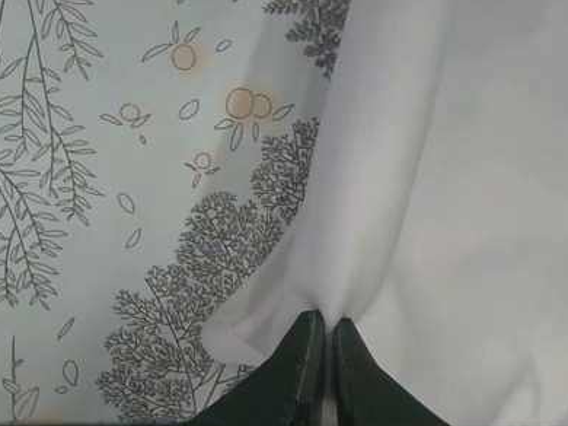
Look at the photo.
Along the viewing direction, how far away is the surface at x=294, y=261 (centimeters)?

15.6 centimetres.

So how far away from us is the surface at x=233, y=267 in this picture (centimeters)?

20.6 centimetres.

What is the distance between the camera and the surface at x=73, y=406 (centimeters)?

19.2 centimetres.

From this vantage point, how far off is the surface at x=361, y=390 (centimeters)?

9.1 centimetres.

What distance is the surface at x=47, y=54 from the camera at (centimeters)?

19.3 centimetres.

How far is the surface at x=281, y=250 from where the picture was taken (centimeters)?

20.6 centimetres.

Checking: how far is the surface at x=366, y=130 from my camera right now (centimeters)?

15.2 centimetres.

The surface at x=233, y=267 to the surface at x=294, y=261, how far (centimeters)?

5.5 centimetres.

